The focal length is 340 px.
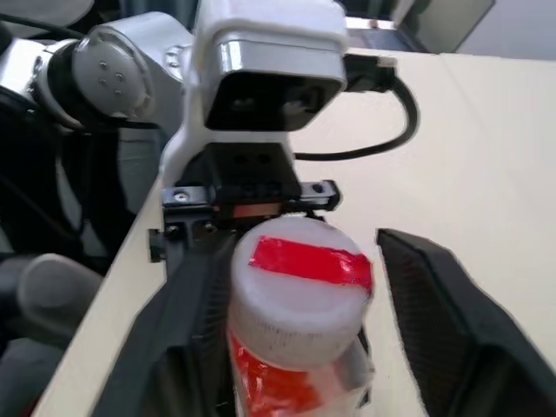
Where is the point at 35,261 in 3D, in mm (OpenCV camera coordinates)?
(-278, 62, 394)

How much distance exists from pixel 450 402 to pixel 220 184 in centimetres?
9.6

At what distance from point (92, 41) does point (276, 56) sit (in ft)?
0.539

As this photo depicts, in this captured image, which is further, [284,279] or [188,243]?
[188,243]

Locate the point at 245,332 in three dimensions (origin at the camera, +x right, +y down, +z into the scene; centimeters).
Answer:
(-0.7, 3.3, 9.1)

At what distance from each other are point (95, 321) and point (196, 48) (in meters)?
0.215

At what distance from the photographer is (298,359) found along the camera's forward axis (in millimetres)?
89

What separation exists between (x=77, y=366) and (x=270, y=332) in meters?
0.202

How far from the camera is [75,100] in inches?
9.83

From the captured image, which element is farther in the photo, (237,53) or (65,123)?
(65,123)

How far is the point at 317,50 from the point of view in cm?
10.5

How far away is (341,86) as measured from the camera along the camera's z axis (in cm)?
11.1

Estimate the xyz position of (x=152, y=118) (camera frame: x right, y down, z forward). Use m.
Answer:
(-0.082, -0.061, 0.231)

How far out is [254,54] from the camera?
0.098 metres

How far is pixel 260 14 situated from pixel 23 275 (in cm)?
41.8

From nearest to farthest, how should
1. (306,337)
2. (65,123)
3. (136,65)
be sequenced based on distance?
(306,337) < (136,65) < (65,123)

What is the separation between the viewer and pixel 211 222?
5.26 inches

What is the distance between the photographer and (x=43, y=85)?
252mm

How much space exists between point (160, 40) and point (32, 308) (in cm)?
34.9

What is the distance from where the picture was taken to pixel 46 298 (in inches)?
15.53

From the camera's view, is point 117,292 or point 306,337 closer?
point 306,337

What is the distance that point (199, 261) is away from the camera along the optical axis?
0.251ft

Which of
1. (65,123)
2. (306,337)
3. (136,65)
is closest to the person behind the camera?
(306,337)
